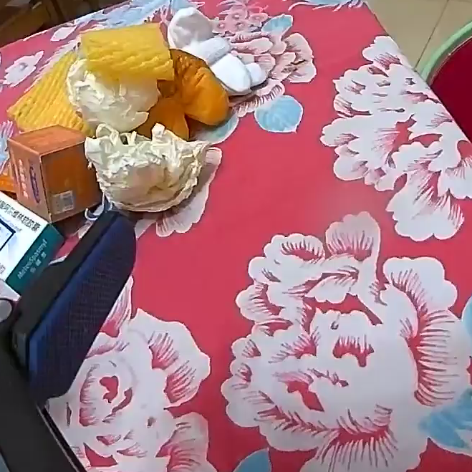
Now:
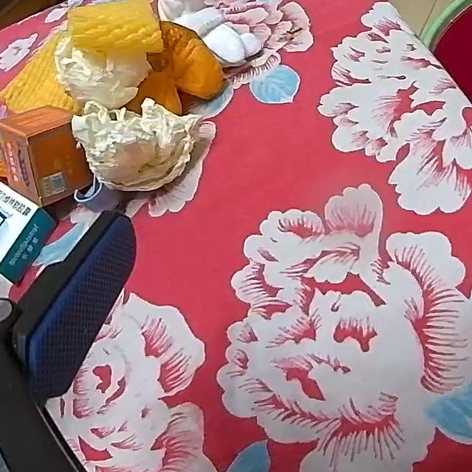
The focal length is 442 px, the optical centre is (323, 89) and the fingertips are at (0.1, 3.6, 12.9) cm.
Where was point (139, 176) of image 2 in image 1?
[148, 197]
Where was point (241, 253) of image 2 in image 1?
[246, 273]
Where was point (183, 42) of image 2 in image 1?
[192, 70]
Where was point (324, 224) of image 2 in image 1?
[325, 248]
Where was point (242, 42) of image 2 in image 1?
[247, 72]
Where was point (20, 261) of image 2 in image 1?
[28, 274]
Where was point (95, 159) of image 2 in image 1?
[106, 180]
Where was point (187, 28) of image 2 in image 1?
[196, 56]
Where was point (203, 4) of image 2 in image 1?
[210, 33]
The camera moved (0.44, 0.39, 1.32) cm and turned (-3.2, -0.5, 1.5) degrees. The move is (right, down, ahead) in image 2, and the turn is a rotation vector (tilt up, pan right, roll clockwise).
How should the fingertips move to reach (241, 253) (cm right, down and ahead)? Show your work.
Same point in image 1: (246, 273)
Lens distortion: noticeable, but triangulation still works here
Corrected for the turn = (246, 273) rotated by (3.2, 0.5, -1.5) degrees = (256, 246)
Parallax in x = 256 - 241 = 15 px
Pixels from centre = 256 - 323 = -67 px
Depth = (focal length × move right - pixels from centre × move ahead) / parallax = (442 × 0.44 - (-67) × 1.32) / 15 = (194.48 - (-88.44)) / 15 = 282.92 / 15 = 18.9 cm
Right of the camera ≈ -3.7 cm
Down from the camera ≈ 7.4 cm
Offset = (right, down, depth) - fingertips = (-3.7, 7.4, 18.9) - (0.1, 3.6, 12.9) = (-3.8, 3.8, 6.0) cm
Is that point where the fingertips would close? no
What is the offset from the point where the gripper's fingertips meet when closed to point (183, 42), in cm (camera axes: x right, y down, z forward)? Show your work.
Same point in image 1: (192, 70)
Lens distortion: too large to triangulate
Depth by eye ≈ 26.9 cm
Right of the camera ≈ -8.9 cm
Down from the camera ≈ -2.9 cm
Offset = (right, down, depth) - fingertips = (-8.9, -2.9, 26.9) - (0.1, 3.6, 12.9) = (-9.0, -6.5, 14.0) cm
Is that point where the fingertips would close? no
